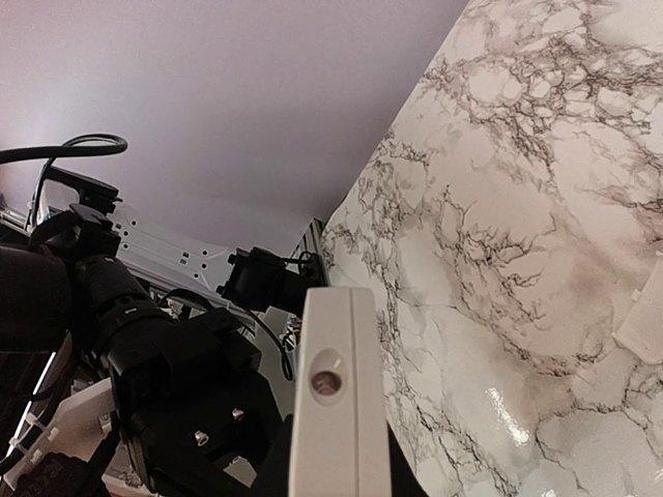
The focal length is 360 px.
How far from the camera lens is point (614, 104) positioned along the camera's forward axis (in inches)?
7.74

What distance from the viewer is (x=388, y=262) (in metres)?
0.421

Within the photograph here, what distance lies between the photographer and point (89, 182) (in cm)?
40.1

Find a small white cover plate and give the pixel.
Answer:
(642, 326)

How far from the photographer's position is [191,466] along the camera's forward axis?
11.4 centimetres

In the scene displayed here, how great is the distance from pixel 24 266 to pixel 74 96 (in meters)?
0.596

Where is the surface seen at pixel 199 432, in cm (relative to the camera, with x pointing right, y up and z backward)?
(-5.1, -7.7, -12.8)

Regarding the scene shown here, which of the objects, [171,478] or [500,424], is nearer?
[171,478]

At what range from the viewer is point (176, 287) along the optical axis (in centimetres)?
75.5

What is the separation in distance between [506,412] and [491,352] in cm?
4.9

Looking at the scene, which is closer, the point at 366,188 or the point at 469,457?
the point at 469,457

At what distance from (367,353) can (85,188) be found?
47.4cm

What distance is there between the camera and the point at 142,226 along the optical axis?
0.442 meters

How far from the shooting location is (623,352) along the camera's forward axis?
147mm

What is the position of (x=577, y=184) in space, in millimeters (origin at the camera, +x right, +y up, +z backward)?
(189, 46, -217)

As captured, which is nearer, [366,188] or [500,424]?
[500,424]

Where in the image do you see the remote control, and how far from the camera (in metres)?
[332,405], 0.056 metres

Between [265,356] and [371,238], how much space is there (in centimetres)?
34.8

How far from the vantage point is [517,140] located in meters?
0.292
